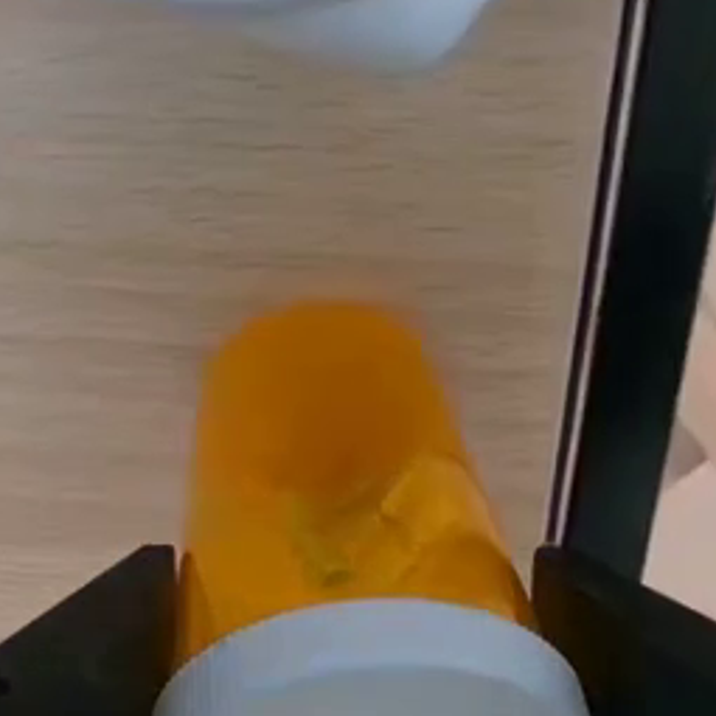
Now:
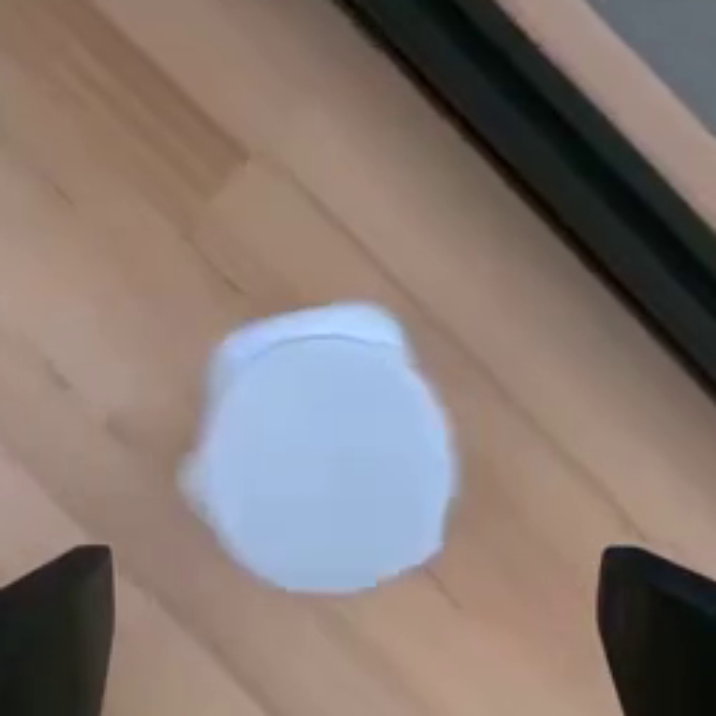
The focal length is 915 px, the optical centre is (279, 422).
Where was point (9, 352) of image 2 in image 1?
out of view
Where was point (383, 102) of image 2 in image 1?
out of view
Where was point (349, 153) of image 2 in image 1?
out of view
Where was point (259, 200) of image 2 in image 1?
out of view
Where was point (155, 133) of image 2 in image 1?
out of view
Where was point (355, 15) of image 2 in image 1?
out of view
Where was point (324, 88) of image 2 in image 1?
out of view
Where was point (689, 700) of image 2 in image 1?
on the gripper
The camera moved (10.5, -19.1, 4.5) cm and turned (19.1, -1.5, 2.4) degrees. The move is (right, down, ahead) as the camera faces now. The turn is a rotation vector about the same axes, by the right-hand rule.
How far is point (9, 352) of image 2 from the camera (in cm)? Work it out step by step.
In image 1: out of view, so can't triangulate
Depth by eye ≈ 22.2 cm
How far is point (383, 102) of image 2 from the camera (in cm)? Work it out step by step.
In image 1: out of view, so can't triangulate
Depth by eye ≈ 21.4 cm
